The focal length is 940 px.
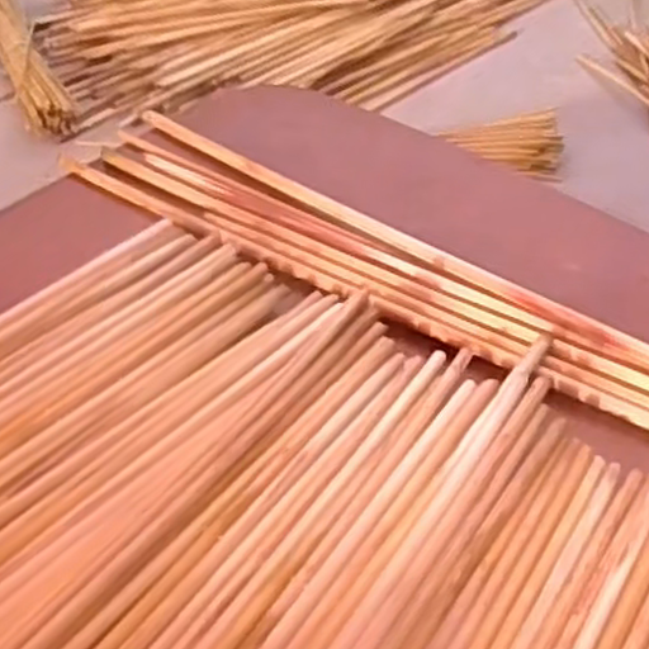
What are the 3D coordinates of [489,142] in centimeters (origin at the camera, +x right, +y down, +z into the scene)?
(23.8, -26.1, 134.8)

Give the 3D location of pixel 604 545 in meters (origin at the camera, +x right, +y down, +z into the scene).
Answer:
(0.132, 0.105, 0.436)

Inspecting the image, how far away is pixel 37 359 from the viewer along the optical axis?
0.554 meters

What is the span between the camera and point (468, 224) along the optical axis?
2.222 feet

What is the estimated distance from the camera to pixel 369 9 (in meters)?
1.585

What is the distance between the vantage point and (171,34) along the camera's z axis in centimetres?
156.0

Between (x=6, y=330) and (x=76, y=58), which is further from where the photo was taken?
(x=76, y=58)

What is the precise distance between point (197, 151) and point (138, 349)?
201 millimetres

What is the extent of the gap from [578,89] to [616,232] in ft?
2.975

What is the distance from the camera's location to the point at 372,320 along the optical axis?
548mm

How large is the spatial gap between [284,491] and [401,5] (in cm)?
130.0

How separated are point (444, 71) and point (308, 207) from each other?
0.945 metres

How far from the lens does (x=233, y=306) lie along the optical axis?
1.930 feet

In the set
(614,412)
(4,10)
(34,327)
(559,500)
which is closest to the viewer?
(559,500)

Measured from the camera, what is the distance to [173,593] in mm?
446

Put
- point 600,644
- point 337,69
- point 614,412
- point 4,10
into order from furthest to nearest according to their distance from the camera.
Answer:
point 4,10, point 337,69, point 614,412, point 600,644

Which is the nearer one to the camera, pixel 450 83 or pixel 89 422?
pixel 89 422

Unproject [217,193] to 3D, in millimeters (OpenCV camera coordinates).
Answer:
(-75, -92, 672)

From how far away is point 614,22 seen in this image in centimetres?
162.6

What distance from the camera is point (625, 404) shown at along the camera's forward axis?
0.514m

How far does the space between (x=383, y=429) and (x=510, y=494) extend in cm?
7.8

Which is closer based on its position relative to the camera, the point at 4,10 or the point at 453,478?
the point at 453,478

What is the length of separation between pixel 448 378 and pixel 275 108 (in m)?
0.337
